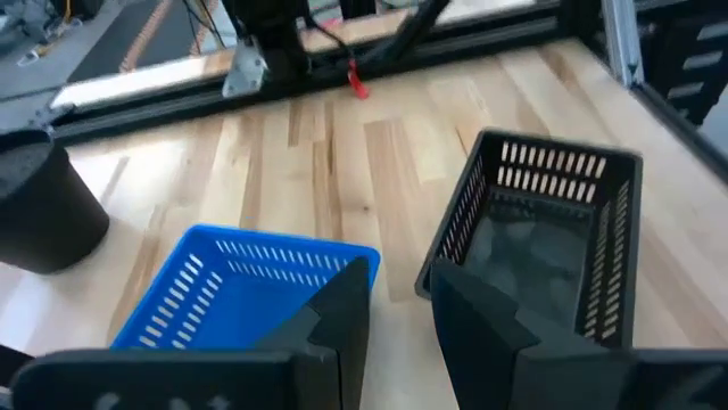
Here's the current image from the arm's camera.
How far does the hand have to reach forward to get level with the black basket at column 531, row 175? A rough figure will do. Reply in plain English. Along the tool axis, the black basket at column 531, row 175 sits beyond the tool tip by 200 mm.
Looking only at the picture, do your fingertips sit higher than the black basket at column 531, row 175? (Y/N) N.
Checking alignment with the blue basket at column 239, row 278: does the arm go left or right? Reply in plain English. Relative to my fingers, the blue basket at column 239, row 278 is on my left.
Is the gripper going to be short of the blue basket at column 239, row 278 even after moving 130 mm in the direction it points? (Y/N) Y
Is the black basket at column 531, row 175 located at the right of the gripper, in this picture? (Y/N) Y
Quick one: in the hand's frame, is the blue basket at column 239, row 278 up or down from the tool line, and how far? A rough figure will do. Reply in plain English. The gripper-frame vertical offset from the gripper line to the blue basket at column 239, row 278 comes out to 106 mm down.
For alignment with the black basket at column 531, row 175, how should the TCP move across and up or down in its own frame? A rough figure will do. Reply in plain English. The alignment correction needed for the black basket at column 531, row 175 in the end effector's frame is 126 mm right and 23 mm down.
